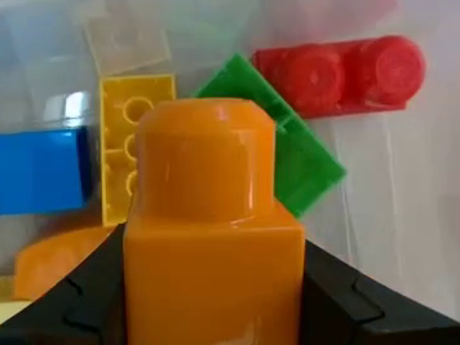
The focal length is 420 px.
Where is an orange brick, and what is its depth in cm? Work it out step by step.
Position in the image: (206, 242)
Opposite edges: (124, 253), (304, 253)
Size in pixels = 304 − 124 = 180 px
True size ≈ 3.1 cm
Distance from the camera = focal length × true size ÷ size in pixels = 420 × 3.1 ÷ 180 = 7.2 cm
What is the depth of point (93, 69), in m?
0.19
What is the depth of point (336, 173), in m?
0.16
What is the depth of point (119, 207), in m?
0.16
